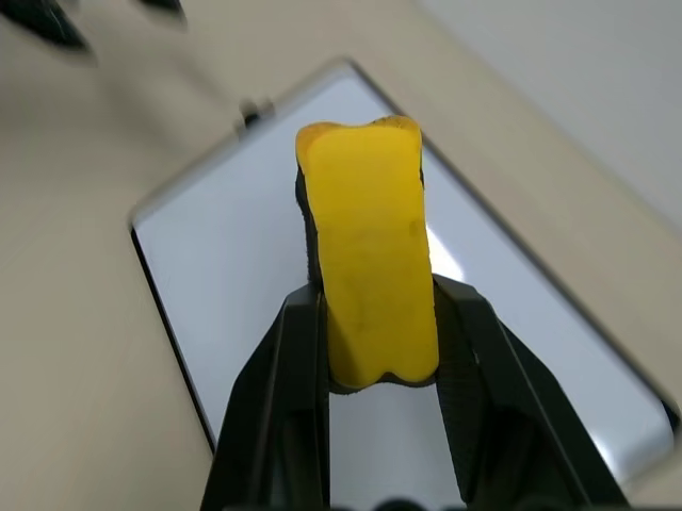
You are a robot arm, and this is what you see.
Operator: Check whether the camera can see an eraser. (yes/no)
Robot: Yes.
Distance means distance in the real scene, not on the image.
Operator: For the log: distance between point (158, 320) and point (315, 241)? Tell me briefly.
Robot: Around 190 mm, point to point.
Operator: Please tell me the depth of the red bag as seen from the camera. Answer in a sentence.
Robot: This image doesn't seem to have a red bag in it.
Operator: Report the depth value at point (187, 391). Tell me briefly.
Robot: The depth is 228 mm.
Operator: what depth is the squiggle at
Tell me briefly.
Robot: The camera can't see the squiggle from here.
